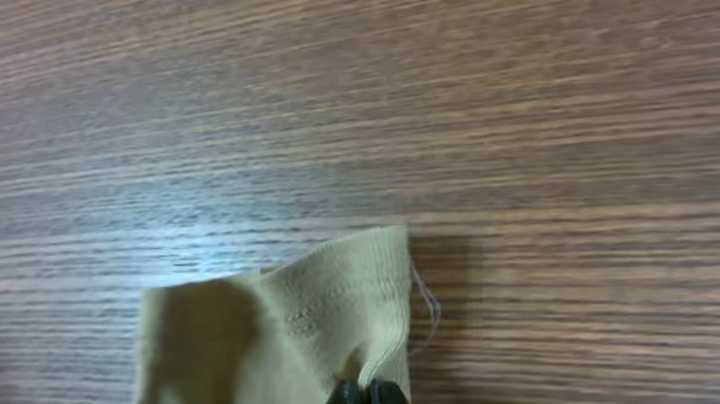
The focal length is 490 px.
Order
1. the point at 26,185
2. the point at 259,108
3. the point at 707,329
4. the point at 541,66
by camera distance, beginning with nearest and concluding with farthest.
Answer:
1. the point at 707,329
2. the point at 541,66
3. the point at 259,108
4. the point at 26,185

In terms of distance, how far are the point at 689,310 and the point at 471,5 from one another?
3.19 inches

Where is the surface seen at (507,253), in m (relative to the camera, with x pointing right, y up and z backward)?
(0.031, -0.011, -0.101)

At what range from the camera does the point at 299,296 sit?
0.368 ft

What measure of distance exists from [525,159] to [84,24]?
145 mm

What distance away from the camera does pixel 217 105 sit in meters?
0.14

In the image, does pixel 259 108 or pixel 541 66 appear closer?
pixel 541 66

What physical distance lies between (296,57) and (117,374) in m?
0.10

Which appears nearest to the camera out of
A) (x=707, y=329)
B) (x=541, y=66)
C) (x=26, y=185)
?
(x=707, y=329)

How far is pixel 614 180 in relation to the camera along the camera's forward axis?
9.7 centimetres

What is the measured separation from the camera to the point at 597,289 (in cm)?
9.3

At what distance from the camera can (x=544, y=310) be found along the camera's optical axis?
0.314 ft

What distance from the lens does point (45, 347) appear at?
0.14m

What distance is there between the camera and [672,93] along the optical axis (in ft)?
0.32

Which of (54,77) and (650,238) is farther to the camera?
(54,77)

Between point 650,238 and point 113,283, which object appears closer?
point 650,238

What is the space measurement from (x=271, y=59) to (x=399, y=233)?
61mm

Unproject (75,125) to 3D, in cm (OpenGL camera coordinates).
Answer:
(-8.7, 2.3, -15.3)

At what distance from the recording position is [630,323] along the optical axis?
9.0cm

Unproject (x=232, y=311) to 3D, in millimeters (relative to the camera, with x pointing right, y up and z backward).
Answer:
(-31, -27, -118)

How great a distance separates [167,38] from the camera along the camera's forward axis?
0.15 metres

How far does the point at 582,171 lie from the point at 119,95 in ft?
0.43

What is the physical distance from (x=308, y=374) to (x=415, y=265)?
3.5cm
